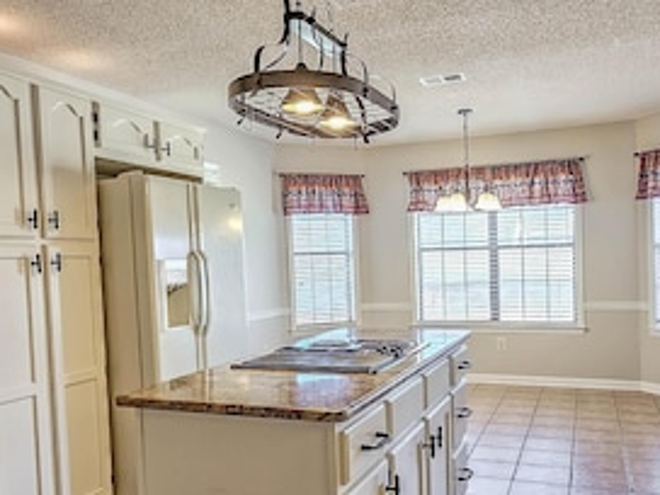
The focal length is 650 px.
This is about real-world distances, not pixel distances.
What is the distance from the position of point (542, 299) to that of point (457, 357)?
3418 millimetres

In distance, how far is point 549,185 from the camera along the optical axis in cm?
606

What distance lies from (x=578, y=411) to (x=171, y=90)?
4.00 metres

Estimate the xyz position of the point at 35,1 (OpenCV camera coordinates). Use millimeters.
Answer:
(-1315, -1091, 2935)

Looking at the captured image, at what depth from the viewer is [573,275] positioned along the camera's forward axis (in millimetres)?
6119

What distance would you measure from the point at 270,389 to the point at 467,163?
4.74 metres

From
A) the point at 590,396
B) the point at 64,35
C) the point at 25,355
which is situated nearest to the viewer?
the point at 25,355

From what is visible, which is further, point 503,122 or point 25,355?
point 503,122

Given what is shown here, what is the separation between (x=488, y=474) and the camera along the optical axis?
150 inches

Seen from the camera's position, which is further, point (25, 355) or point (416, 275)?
point (416, 275)

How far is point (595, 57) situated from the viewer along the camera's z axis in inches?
156

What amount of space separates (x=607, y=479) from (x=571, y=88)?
2657mm

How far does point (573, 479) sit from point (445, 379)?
139 centimetres

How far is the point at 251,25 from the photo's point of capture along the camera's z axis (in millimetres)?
3278

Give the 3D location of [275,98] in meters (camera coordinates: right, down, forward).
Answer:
(-0.17, -0.46, 2.06)

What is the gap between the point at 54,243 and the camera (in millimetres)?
3032

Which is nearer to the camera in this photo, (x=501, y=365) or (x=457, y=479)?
(x=457, y=479)

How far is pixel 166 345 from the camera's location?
3.31m

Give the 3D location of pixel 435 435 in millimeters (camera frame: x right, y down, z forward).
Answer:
(441, 791, 2666)

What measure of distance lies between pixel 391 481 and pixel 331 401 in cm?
47

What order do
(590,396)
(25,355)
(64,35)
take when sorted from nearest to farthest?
(25,355)
(64,35)
(590,396)

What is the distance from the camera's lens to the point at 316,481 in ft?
5.78

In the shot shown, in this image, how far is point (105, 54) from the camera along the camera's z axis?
369 centimetres
